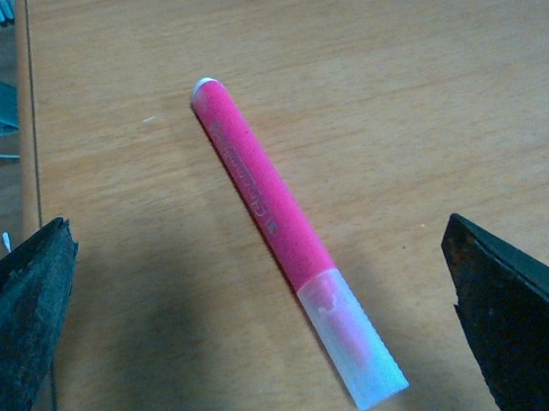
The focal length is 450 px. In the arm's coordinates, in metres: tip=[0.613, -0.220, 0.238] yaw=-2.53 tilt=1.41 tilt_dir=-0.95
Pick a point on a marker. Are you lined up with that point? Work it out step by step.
Marker: at (272, 208)
Going straight down, the gripper lands at: (239, 351)
Error right in the image ≈ 0.012 m
Error up in the image ≈ 0.040 m
Image right, in the arm's axes = (cos(yaw), sin(yaw)) = (cos(-2.53), sin(-2.53)) = (-0.819, -0.574)
Image up, in the arm's axes = (-sin(yaw), cos(yaw)) = (0.574, -0.819)
Move = error right × image right + error up × image up = 0.012 × (-0.819, -0.574) + 0.040 × (0.574, -0.819) = (0.013, -0.040) m
Goal = tip + move = (0.613, -0.220) + (0.013, -0.040) = (0.626, -0.260) m
Length of the move = √(0.013² + (-0.040)²) = 0.042 m
Lined up (within 0.02 m)? 0.042 ≥ 0.02, so no
